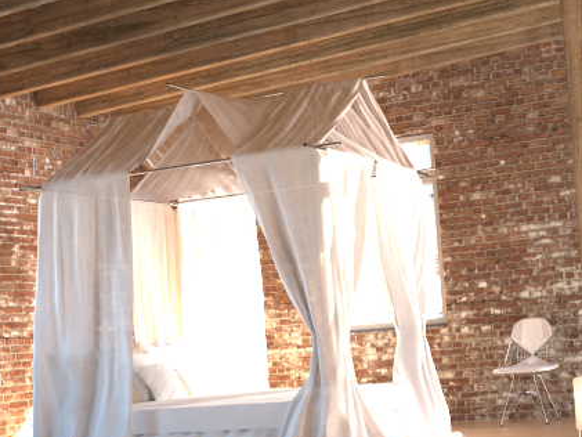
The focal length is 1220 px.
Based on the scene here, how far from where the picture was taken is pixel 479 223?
11.0 metres

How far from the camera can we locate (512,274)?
10.8 metres

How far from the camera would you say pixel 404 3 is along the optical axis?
9.47 metres

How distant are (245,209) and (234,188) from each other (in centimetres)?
19

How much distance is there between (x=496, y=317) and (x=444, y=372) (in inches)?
28.2

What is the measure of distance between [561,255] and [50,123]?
15.5 feet

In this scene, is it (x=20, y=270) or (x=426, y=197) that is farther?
(x=426, y=197)

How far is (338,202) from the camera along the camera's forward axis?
806 cm

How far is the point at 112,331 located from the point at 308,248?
1576 millimetres

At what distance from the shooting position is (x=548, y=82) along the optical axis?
35.3 ft

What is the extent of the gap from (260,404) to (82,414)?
1342 millimetres

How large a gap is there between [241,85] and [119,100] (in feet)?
3.68

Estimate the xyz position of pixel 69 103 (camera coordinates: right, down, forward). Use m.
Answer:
(-2.04, -1.06, 11.45)

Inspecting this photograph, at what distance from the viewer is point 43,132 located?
11.0 metres

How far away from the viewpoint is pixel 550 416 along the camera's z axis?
417 inches

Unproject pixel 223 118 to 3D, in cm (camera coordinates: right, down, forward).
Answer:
(-46, -68, 843)

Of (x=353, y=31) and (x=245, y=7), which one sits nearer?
(x=245, y=7)

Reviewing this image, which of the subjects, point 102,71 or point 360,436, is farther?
point 102,71

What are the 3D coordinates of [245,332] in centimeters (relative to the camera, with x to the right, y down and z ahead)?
(-37, 94, 1005)

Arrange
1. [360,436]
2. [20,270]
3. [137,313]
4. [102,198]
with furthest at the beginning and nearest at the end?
[20,270], [137,313], [102,198], [360,436]

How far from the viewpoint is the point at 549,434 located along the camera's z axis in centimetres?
909

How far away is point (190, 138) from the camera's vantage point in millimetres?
9535

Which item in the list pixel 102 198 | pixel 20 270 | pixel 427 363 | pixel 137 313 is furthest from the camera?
pixel 20 270
